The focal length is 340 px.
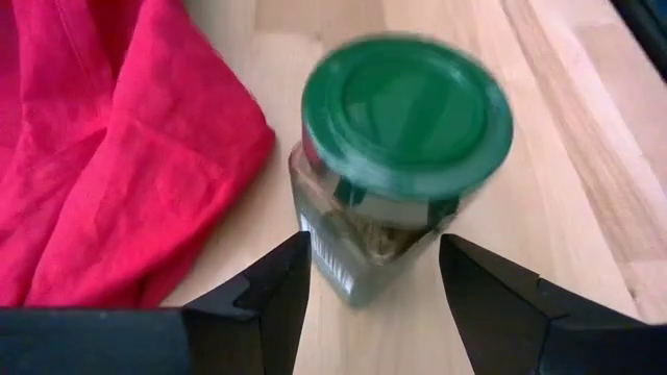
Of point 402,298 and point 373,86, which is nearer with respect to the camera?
point 373,86

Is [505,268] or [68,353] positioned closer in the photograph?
[68,353]

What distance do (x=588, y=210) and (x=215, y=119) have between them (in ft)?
0.663

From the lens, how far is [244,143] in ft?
0.548

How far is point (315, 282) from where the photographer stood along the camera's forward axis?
15.7 centimetres

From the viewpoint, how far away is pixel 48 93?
0.583 ft

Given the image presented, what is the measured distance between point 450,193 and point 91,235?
0.152 metres

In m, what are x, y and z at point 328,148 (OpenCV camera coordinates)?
(-0.001, -0.008, 0.064)

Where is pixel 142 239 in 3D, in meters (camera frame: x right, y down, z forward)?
(-0.084, 0.021, 0.145)

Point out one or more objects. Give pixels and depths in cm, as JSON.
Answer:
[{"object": "green-lidded spice jar", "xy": [401, 156], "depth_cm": 6.3}]

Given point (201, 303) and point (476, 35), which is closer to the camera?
point (201, 303)

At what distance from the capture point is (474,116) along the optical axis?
68 mm

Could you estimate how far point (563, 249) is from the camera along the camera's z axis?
0.559ft

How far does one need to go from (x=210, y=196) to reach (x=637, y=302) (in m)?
0.208

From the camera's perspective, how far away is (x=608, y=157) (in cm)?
19.8

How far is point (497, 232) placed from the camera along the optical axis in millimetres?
173

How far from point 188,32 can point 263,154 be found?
0.075m

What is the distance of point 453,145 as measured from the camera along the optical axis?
0.213 feet
